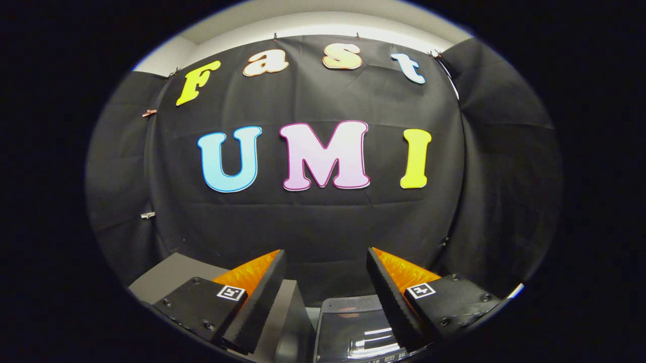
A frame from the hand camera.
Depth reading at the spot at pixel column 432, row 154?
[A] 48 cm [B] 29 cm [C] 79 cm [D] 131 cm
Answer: B
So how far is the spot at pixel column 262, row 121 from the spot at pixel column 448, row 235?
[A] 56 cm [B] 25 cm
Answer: A
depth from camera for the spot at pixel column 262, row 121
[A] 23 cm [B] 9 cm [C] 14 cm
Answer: A
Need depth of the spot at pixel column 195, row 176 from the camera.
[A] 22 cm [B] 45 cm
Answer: A
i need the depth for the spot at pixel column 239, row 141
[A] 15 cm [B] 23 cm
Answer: B
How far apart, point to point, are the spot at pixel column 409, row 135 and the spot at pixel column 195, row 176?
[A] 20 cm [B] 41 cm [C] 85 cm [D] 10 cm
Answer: B
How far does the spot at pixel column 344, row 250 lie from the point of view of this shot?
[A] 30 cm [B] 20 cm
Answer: A
